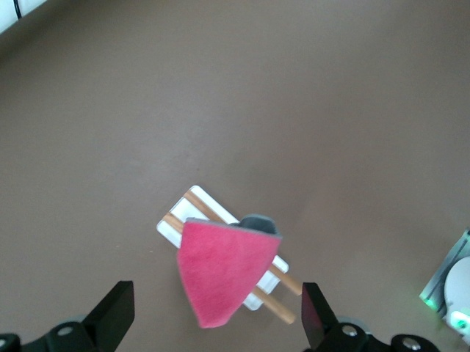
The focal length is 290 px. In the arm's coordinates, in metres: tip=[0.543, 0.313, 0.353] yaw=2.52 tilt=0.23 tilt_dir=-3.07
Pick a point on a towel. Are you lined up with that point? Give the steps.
Towel: pixel (219, 271)
Going straight down, the gripper lands at: (202, 238)
Gap right in the picture: about 0.019 m
Gap up in the picture: about -0.039 m
Picture right, in the arm's axes = (cos(yaw), sin(yaw)) = (cos(2.52), sin(2.52)) = (-0.813, 0.582)
Picture up, in the arm's axes = (-sin(yaw), cos(yaw)) = (-0.582, -0.813)
Move = gap right * picture right + gap up * picture up = 0.019 * (-0.813, 0.582) + (-0.039) * (-0.582, -0.813) = (0.007, 0.043) m
Goal = tip + move = (0.543, 0.313) + (0.007, 0.043) = (0.550, 0.356) m
Distance to move = sqrt(0.007^2 + 0.043^2) = 0.044 m
Lined up (within 0.02 m)? 0.044 >= 0.02, so no
